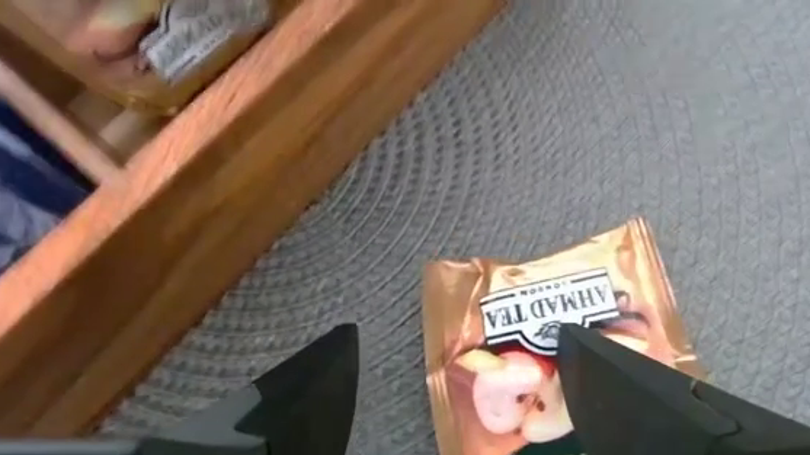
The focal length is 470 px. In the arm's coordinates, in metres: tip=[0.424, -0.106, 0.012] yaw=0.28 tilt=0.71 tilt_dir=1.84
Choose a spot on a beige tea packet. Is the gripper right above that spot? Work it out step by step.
Beige tea packet: at (560, 327)
Spot straight below the gripper: (459, 352)
Offset right in the picture ≈ 0.022 m
Offset up in the picture ≈ 0.003 m
Picture right, in the arm's axes = (cos(yaw), sin(yaw)) = (cos(0.28), sin(0.28)) = (0.961, 0.276)
Picture up, in the arm's axes = (-sin(yaw), cos(yaw)) = (-0.276, 0.961)
Move = offset right * picture right + offset up * picture up = 0.022 * (0.961, 0.276) + 0.003 * (-0.276, 0.961) = (0.020, 0.009) m
New position = tip + move = (0.424, -0.106) + (0.020, 0.009) = (0.444, -0.097) m
Length of the move = sqrt(0.020^2 + 0.009^2) = 0.022 m
Lined up (within 0.02 m)? 0.022 >= 0.02, so no
